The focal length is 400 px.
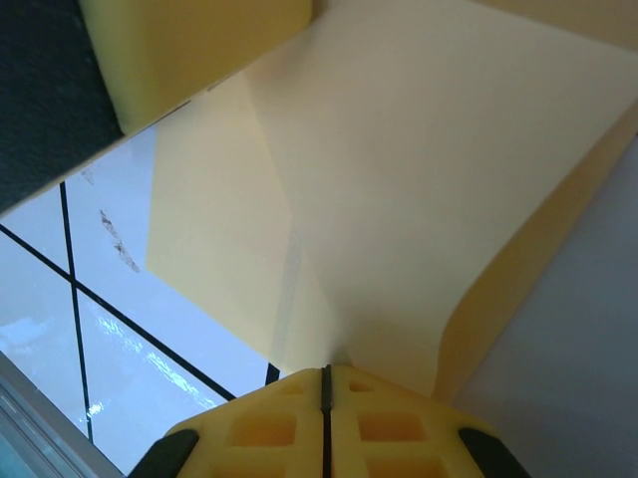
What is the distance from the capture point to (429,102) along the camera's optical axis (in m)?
0.07

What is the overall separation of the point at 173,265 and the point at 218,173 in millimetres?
36

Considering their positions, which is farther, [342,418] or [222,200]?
[222,200]

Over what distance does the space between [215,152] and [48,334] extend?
6.14 inches

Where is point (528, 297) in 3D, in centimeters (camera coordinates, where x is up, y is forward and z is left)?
(-0.9, 6.6, -3.5)

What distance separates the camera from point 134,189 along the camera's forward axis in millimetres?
116

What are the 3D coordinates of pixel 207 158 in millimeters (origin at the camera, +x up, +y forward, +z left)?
(21, 96, 27)

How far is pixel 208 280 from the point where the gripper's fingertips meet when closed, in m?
0.04

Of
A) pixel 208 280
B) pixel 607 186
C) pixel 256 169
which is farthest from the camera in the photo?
pixel 208 280

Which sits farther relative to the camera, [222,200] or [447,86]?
[222,200]

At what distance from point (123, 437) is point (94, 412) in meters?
0.02

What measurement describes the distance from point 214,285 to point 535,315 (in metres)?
0.08

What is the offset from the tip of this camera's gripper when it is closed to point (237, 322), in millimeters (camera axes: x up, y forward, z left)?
(13, 15, 24)

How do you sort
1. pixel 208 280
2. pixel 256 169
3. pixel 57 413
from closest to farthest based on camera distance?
pixel 256 169 → pixel 208 280 → pixel 57 413

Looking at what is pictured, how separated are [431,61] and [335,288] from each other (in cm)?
4.8

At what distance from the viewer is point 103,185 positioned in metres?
0.12

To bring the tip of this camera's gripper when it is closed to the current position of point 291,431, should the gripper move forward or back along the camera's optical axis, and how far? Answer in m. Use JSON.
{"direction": "back", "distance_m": 0.022}

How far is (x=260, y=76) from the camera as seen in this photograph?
3.19 inches

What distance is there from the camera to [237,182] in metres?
0.09

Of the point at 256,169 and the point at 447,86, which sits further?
the point at 256,169

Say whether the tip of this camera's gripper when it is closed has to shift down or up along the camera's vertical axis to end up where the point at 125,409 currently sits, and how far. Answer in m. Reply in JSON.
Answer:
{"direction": "down", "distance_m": 0.036}

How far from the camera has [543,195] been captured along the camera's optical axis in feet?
0.20

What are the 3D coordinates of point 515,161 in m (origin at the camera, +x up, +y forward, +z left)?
(0.013, 0.061, -0.031)

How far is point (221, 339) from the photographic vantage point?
0.376ft

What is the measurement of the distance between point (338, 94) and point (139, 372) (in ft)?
0.43

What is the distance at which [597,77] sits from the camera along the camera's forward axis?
0.05 m

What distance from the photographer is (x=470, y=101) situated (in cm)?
6.2
